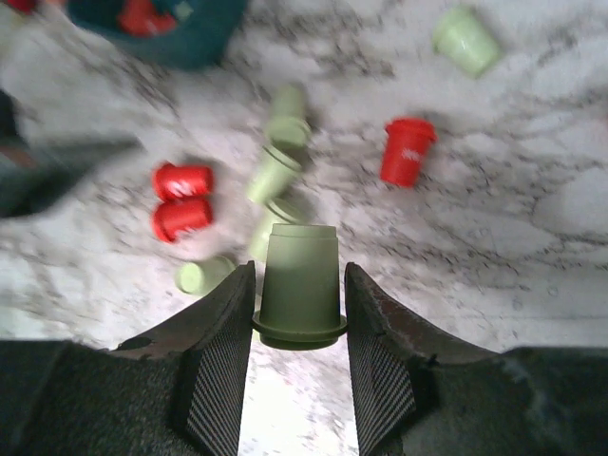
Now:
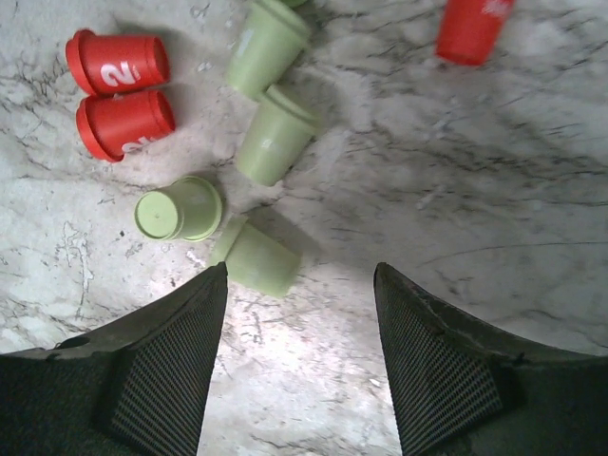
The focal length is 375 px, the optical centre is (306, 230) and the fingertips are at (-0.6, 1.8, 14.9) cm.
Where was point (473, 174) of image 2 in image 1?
[411, 261]
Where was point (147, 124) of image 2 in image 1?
[194, 220]
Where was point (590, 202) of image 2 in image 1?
[497, 286]
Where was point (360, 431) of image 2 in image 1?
out of view
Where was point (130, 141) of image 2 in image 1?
[183, 230]
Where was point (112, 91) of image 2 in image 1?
[176, 199]
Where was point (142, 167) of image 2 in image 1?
[188, 248]
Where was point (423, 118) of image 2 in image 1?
[376, 221]
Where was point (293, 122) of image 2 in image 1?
[282, 223]
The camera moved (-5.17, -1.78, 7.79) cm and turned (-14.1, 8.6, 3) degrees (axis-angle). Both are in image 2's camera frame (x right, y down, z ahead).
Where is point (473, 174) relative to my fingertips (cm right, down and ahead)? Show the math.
In image 1: (411, 261)
Lens distortion: small
With the camera's turn undone = (411, 261) rotated by (14.1, -8.6, -3) degrees = (352, 164)
Shift in x = 352 - 473 = -121 px
Pixels from centre = 352 - 306 = 46 px
Depth = (focal length × move right - pixels from centre × move ahead) / shift = (375 × (-5.17) - 46 × 7.79) / (-121) = (-1938.75 - 358.34) / (-121) = -2297.09 / (-121) = 19.0 cm
Right of the camera ≈ 8.6 cm
Down from the camera ≈ -2.9 cm
From the fingertips = (right, down, depth) - fingertips = (8.6, -2.9, 19.0) - (-0.6, 1.8, 14.9) = (9.2, -4.7, 4.1) cm
Would the fingertips close on that exact spot? no
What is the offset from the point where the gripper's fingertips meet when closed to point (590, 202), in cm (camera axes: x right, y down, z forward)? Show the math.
In image 1: (497, 286)
Lens distortion: small
With the camera's turn undone = (497, 286) rotated by (14.1, -8.6, -3) degrees = (430, 184)
Shift in x = 430 - 590 = -160 px
Pixels from centre = 430 - 306 = 124 px
Depth = (focal length × move right - pixels from centre × move ahead) / shift = (375 × (-5.17) - 124 × 7.79) / (-160) = (-1938.75 - 965.96) / (-160) = -2904.71 / (-160) = 18.2 cm
Right of the camera ≈ 14.0 cm
Down from the camera ≈ -1.4 cm
From the fingertips = (right, down, depth) - fingertips = (14.0, -1.4, 18.2) - (-0.6, 1.8, 14.9) = (14.6, -3.2, 3.3) cm
Would the fingertips close on that exact spot? no
